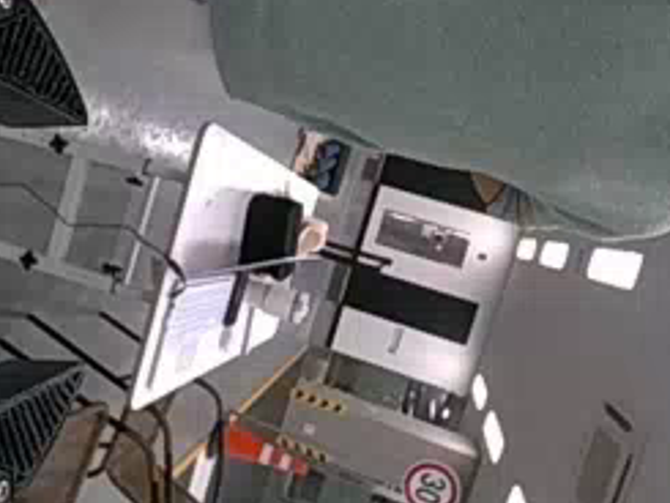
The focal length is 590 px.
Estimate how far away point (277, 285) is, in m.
1.62
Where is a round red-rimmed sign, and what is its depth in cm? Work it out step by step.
Position in the image: (430, 477)
Edge pixels: (406, 489), (460, 489)
Apparent size = 460 - 406 = 54 px
True size: about 42.6 cm
Distance = focal length * true size / apparent size = 590 * 42.6 / 54 = 465.4 cm
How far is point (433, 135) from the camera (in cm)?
75.5
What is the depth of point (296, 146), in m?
4.58
